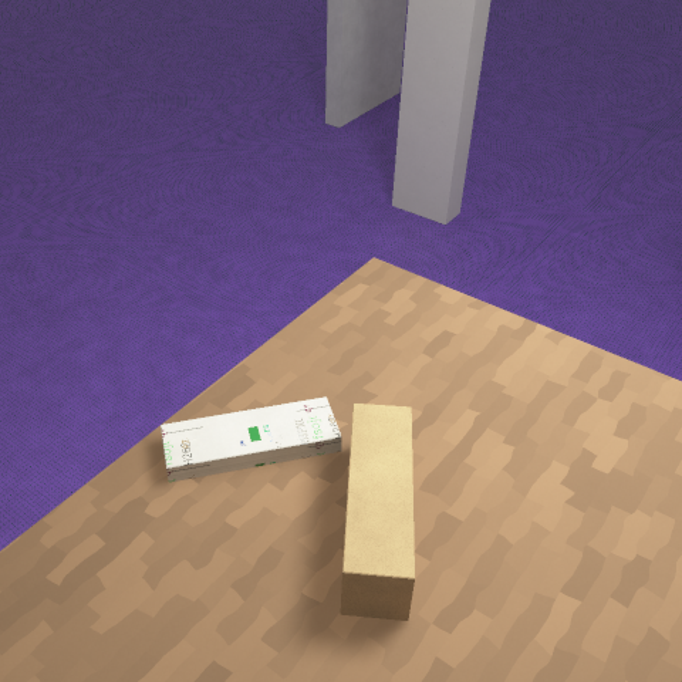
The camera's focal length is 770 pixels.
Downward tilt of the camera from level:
40 degrees
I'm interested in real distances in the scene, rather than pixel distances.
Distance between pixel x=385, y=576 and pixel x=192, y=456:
23cm
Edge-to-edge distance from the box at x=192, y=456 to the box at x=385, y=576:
1cm
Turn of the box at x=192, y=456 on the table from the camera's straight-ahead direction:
73 degrees
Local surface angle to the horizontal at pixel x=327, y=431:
1 degree
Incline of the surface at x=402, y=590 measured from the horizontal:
90 degrees
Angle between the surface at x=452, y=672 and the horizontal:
0 degrees
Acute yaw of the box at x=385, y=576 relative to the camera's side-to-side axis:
87 degrees
